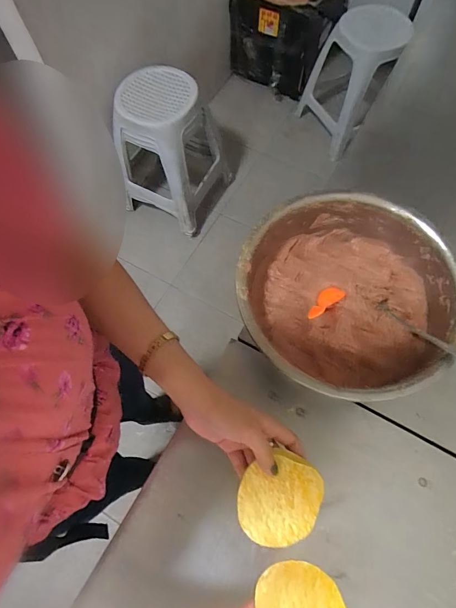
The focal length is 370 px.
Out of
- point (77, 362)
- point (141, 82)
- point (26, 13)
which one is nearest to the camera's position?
point (77, 362)

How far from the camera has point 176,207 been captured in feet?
4.60

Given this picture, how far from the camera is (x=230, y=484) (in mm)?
508

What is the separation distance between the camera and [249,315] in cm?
45.8

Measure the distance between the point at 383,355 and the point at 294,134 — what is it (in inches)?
59.69

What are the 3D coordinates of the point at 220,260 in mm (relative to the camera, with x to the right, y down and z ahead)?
(-29, -176, 1475)

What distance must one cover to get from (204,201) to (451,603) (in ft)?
4.58

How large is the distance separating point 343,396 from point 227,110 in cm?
154.2

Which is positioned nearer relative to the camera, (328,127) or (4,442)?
(4,442)

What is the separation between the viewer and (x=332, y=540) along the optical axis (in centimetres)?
45.8

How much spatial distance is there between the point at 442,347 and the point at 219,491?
343 mm

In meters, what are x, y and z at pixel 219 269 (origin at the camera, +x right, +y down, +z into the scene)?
(-0.033, -0.139, 1.458)

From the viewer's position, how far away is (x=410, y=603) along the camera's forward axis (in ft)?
1.42

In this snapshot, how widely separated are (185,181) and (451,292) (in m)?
1.02

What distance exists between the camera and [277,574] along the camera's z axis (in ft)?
1.10

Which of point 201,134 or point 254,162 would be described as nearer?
point 201,134

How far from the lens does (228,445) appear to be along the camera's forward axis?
15.55 inches

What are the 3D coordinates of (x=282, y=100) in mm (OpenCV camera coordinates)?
(265, -988, 1778)

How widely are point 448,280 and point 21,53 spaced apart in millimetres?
1213

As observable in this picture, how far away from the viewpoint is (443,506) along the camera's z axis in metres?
0.47

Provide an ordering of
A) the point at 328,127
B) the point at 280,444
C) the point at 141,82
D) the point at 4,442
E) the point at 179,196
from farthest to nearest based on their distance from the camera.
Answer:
the point at 328,127, the point at 179,196, the point at 141,82, the point at 280,444, the point at 4,442

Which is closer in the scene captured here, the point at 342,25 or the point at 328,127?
the point at 342,25

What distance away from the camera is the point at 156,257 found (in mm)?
1543
